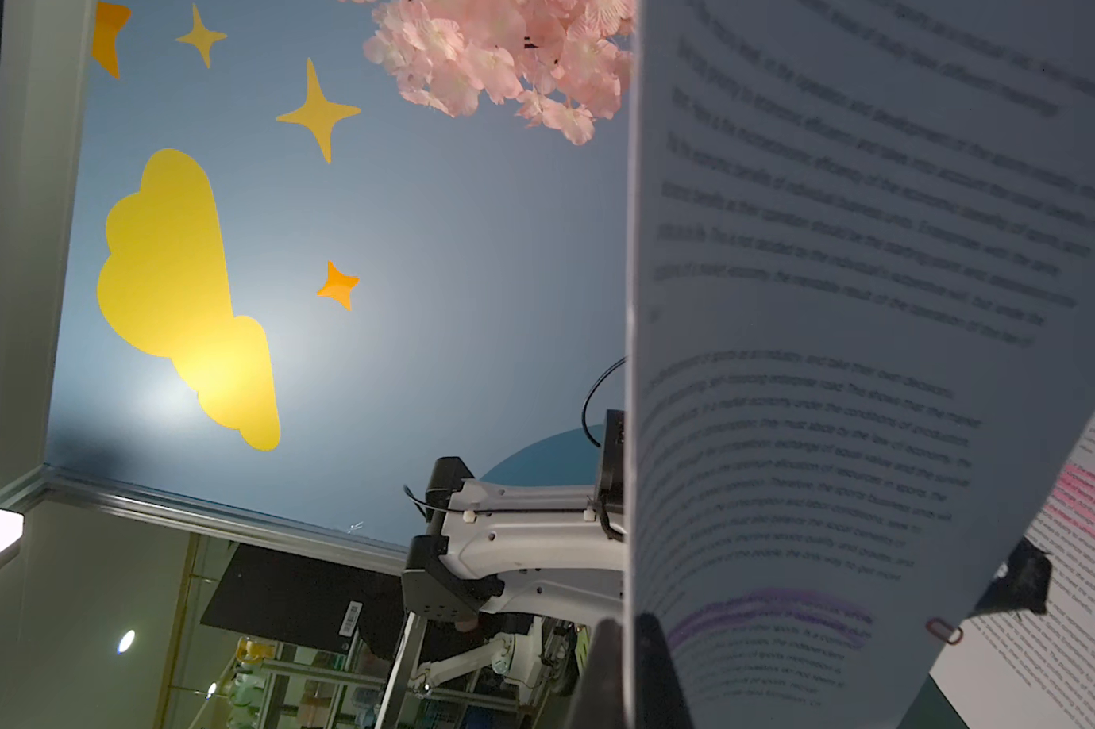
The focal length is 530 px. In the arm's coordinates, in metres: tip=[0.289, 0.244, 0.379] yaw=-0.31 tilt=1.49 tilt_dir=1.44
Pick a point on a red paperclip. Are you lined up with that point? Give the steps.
Red paperclip: pixel (942, 631)
Going straight down, the gripper lands: right of the image
Gap right in the image ≈ -0.003 m
Gap up in the image ≈ 0.025 m
Image right, in the arm's axes = (cos(yaw), sin(yaw)) = (cos(-0.31), sin(-0.31)) = (0.952, -0.305)
Image up, in the arm's axes = (-sin(yaw), cos(yaw)) = (0.305, 0.952)
Move = gap right · image right + gap up · image up = -0.003 · (0.952, -0.305) + 0.025 · (0.305, 0.952) = (0.005, 0.025) m
Goal = tip + move = (0.289, 0.244) + (0.005, 0.025) = (0.294, 0.269) m
Distance to move = √(0.005² + 0.025²) = 0.025 m
Lined up (within 0.02 m)? 0.025 ≥ 0.02, so no
